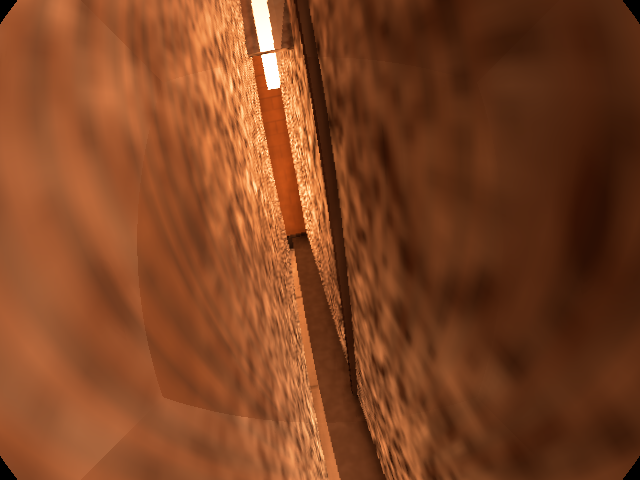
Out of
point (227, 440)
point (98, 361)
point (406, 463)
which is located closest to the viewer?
point (98, 361)

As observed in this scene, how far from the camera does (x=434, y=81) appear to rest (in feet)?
0.325

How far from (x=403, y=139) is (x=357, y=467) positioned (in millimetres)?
945

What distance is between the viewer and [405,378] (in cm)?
24.4

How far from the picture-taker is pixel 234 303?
306 mm

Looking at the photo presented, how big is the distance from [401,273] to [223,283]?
0.217 meters

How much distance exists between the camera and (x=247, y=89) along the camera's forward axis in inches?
36.60

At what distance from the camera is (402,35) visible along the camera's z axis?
10.5cm

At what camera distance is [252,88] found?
3.962 feet

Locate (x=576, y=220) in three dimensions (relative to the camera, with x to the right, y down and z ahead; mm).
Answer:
(87, -7, 44)

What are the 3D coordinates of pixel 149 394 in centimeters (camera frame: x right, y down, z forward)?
(-10.1, 9.2, 9.0)

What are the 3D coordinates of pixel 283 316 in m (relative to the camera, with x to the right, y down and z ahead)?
(-0.126, 0.263, 0.765)

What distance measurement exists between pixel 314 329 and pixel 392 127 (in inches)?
46.00

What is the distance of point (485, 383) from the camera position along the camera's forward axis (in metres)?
0.099

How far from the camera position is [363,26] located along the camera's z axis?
144 millimetres

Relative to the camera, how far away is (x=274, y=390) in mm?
369

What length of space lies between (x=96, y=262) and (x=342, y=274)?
46.9 cm

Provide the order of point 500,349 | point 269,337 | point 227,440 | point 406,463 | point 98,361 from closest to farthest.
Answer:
1. point 98,361
2. point 500,349
3. point 227,440
4. point 406,463
5. point 269,337

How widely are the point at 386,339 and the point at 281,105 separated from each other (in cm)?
196.4

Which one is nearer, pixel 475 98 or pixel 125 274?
pixel 475 98

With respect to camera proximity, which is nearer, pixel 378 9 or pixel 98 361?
pixel 98 361

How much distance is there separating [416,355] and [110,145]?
0.314 meters

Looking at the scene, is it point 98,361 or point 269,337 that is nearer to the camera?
point 98,361
